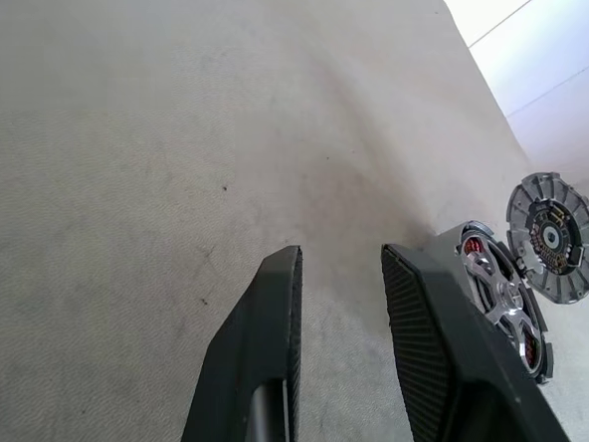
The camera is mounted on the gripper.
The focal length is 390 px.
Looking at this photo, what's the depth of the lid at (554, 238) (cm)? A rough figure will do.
23 cm
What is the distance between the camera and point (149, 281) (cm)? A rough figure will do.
13 cm
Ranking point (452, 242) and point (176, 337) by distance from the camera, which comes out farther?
point (452, 242)
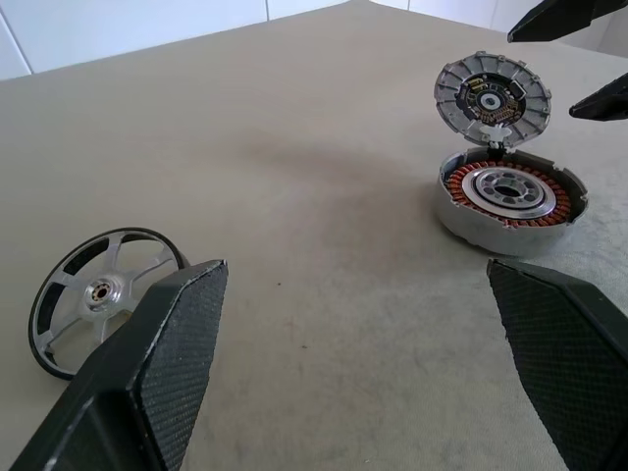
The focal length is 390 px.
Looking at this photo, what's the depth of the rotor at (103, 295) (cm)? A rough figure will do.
20 cm
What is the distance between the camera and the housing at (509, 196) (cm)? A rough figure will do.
26 cm
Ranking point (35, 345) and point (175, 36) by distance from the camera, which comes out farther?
point (175, 36)
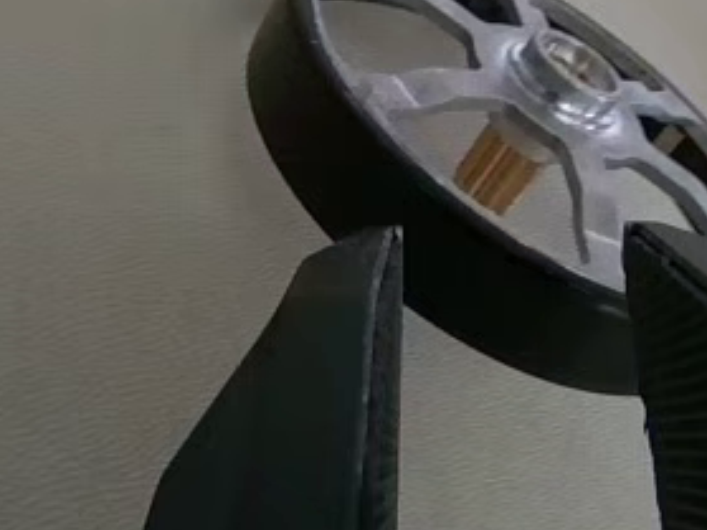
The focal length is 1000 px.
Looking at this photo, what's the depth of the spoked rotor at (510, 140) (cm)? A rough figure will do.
16 cm
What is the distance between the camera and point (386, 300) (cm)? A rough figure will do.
8 cm
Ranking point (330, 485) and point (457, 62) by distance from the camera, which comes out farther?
point (457, 62)
